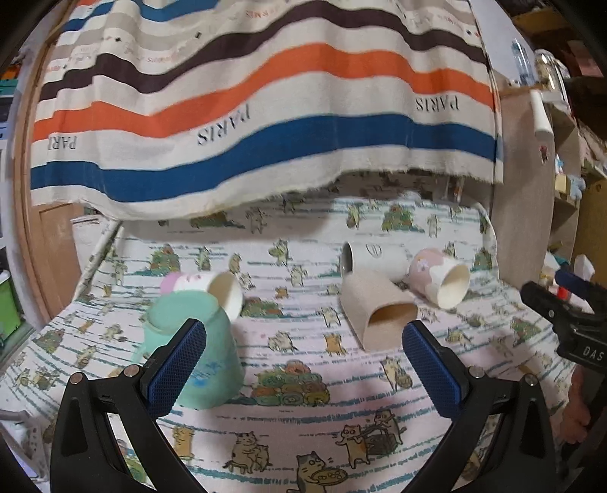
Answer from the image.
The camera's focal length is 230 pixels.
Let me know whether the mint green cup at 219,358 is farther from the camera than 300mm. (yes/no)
No.
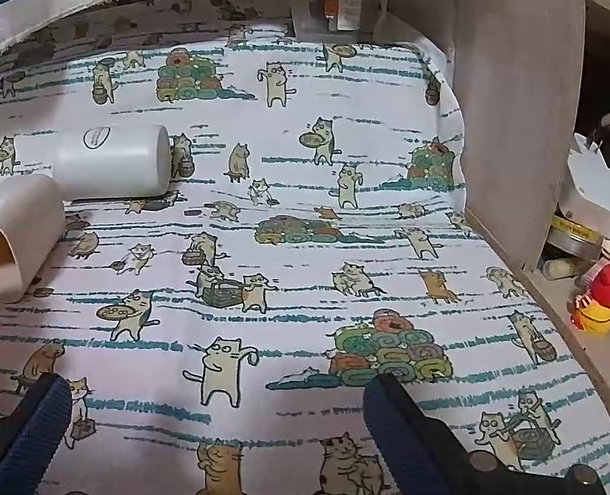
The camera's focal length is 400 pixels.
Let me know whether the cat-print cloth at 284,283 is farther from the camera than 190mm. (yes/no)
Yes.
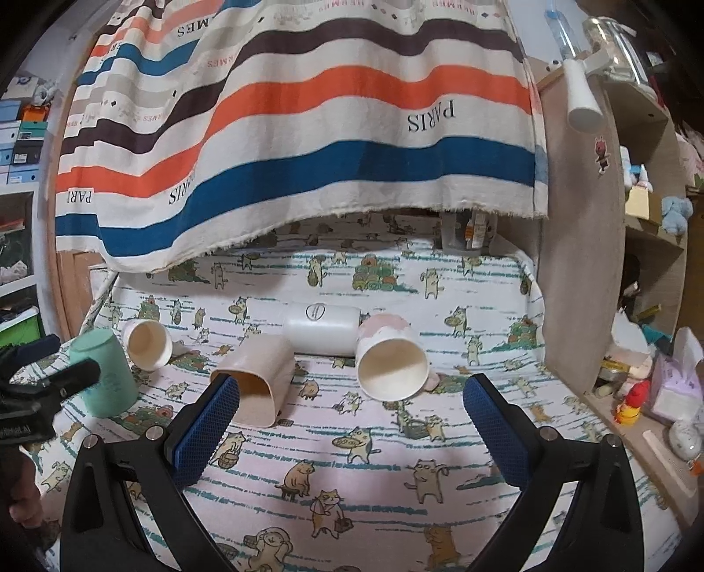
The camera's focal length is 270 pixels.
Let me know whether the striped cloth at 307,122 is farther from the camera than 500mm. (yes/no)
No.
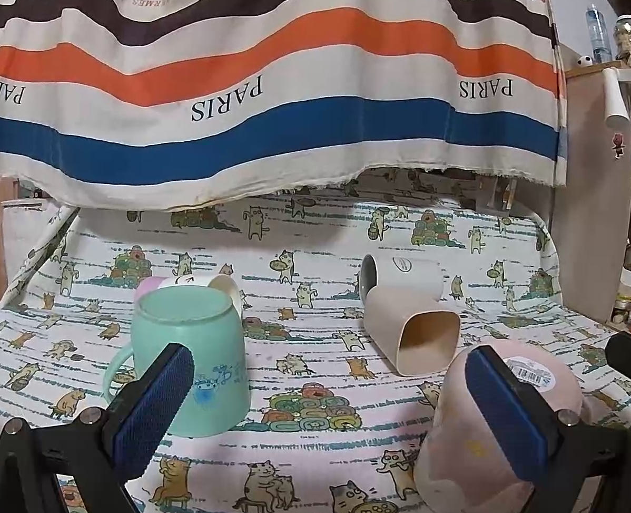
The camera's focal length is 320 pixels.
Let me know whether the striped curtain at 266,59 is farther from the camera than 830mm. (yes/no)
No.
